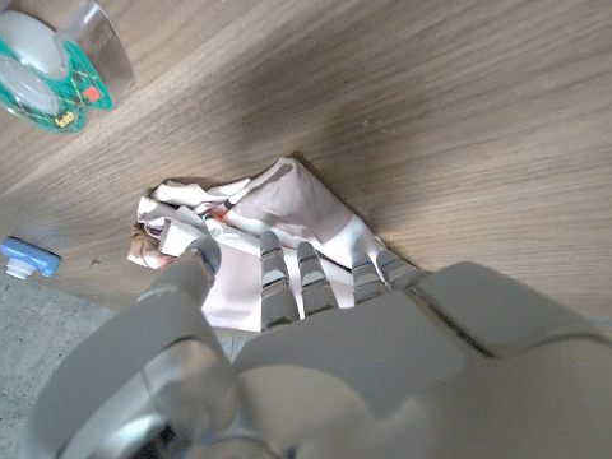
Work out how far the spot at pixel (x=587, y=233) is from the camera's viewpoint. Answer in cm. A rough figure will do.
Answer: 20
What's the depth to the spot at pixel (x=41, y=50)? Answer in cm. A rough figure will do.
Answer: 12
How far does the spot at pixel (x=397, y=40) lie from the point of view of this shot? Answer in cm. A rough figure will do.
Answer: 12
If I'm looking through this camera, how far away is the spot at pixel (x=10, y=258)? Answer in cm. A rough figure will do.
Answer: 42
Range to the spot at pixel (x=431, y=110)? Answer in cm. A rough figure will do.
Answer: 14
How far does the camera sit from the spot at pixel (x=138, y=168)? Answer in cm. A rough figure will do.
Answer: 21
Give the depth of the spot at pixel (x=365, y=176) relative to the camera. Answer in cm. A rough figure will do.
Answer: 18
Estimate the true distance between the spot at pixel (x=397, y=40) and the spot at pixel (x=587, y=233). Answer in cm. A rough figure will do.
Answer: 18
